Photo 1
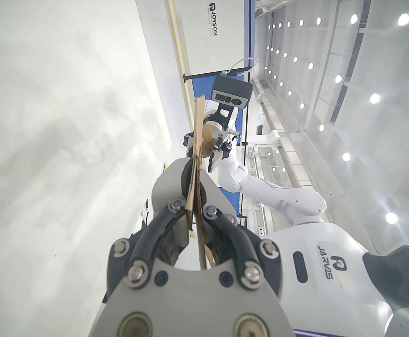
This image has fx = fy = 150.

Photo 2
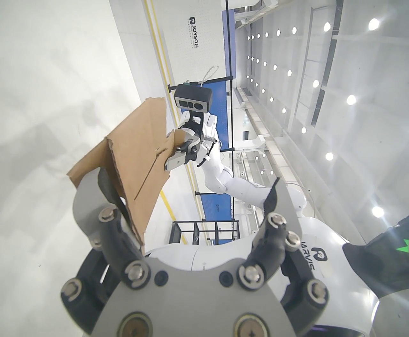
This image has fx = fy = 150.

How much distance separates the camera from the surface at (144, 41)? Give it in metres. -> Looks like 1.97m.
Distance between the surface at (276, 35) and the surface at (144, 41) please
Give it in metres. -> They're about 5.63m apart.
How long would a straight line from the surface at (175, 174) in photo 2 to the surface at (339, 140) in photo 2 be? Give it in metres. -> Best guess: 4.15m.
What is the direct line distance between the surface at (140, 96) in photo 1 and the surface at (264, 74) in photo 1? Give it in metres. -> The distance is about 7.96m.
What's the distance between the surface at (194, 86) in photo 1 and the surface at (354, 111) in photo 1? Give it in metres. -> Just about 3.94m.
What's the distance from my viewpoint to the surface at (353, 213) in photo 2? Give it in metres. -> Looks like 3.49m.
